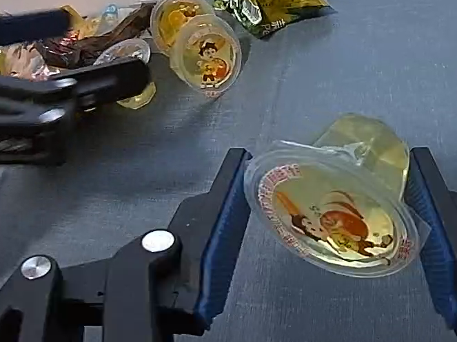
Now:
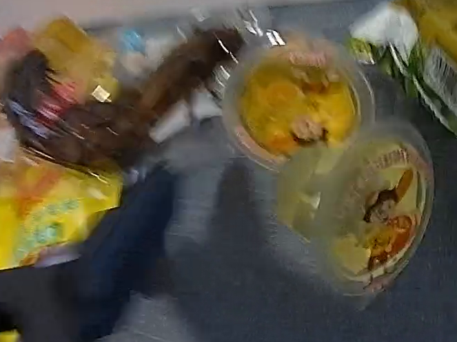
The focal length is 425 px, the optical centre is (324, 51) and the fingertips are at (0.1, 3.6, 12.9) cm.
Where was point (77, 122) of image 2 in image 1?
[79, 47]
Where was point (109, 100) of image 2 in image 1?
[95, 36]
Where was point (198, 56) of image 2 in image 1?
[143, 14]
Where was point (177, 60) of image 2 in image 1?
[132, 16]
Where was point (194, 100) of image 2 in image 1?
[140, 34]
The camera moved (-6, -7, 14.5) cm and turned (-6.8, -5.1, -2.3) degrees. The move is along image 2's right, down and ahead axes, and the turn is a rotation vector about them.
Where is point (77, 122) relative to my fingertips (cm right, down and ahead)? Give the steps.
Same point in image 1: (79, 47)
Lens distortion: too large to triangulate
Estimated depth ≈ 14.0 cm
Right of the camera ≈ -9.4 cm
Down from the camera ≈ 2.7 cm
Offset = (right, down, depth) - fingertips = (-9.4, 2.7, 14.0) - (0.1, 3.6, 12.9) = (-9.5, -0.9, 1.1) cm
Is that point where the fingertips would close? no
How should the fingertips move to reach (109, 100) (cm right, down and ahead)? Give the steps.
Same point in image 1: (95, 36)
Lens distortion: too large to triangulate
Estimated depth ≈ 14.8 cm
Right of the camera ≈ -8.3 cm
Down from the camera ≈ 1.9 cm
Offset = (right, down, depth) - fingertips = (-8.3, 1.9, 14.8) - (0.1, 3.6, 12.9) = (-8.4, -1.7, 1.9) cm
Is that point where the fingertips would close? no
